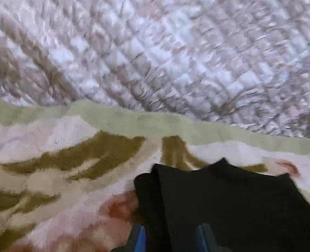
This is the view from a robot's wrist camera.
Prompt: From where this photo was taken, how far away is the point at (101, 178), in millimetres? Digits only.
Response: 236

Prompt: How far away does the quilted cover at (171, 30) sit from the point where this was shot, in millimetres? Digits only.
Response: 349

Prompt: Tell me how far into the scene the flowered blanket at (14, 195) sits, measured from the camera. Measure in millimetres. Digits only.
Response: 169

Prompt: Can you measure the flowered blanket at (14, 195) to the black pants at (259, 223), in millimetres? Digits only.
Response: 240

Prompt: Could you work out the distance between the point at (201, 94) and the quilted cover at (171, 30), in millimetres? Digits only.
Response: 126

